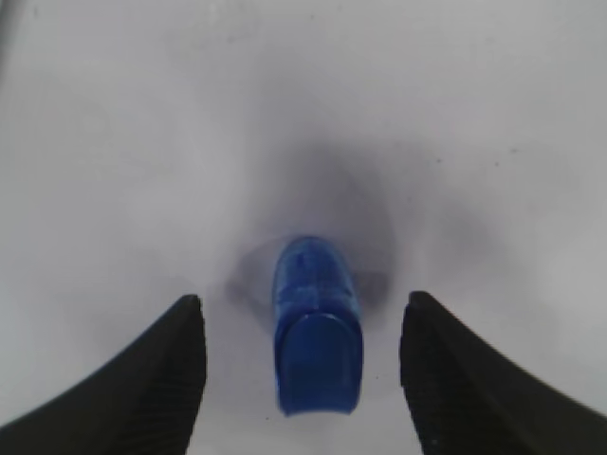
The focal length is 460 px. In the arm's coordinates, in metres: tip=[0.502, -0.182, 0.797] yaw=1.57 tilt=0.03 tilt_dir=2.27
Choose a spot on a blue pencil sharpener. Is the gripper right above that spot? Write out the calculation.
Blue pencil sharpener: pixel (316, 322)
Where the gripper would land: (300, 307)
Gap right in the image ≈ 0.002 m
Gap up in the image ≈ 0.012 m (as if seen from straight overhead; perspective puts the point's pixel below the landing spot)
Image right, in the arm's axes = (cos(yaw), sin(yaw)) = (cos(1.57), sin(1.57)) = (0.001, 1.000)
Image up, in the arm's axes = (-sin(yaw), cos(yaw)) = (-1.000, 0.001)
Move = gap right · image right + gap up · image up = 0.002 · (0.001, 1.000) + 0.012 · (-1.000, 0.001) = (-0.012, 0.002) m
Goal = tip + move = (0.502, -0.182) + (-0.012, 0.002) = (0.490, -0.180) m
Length of the move = √((-0.012)² + 0.002²) = 0.012 m
Lined up (within 0.02 m)? 0.012 < 0.02, so yes
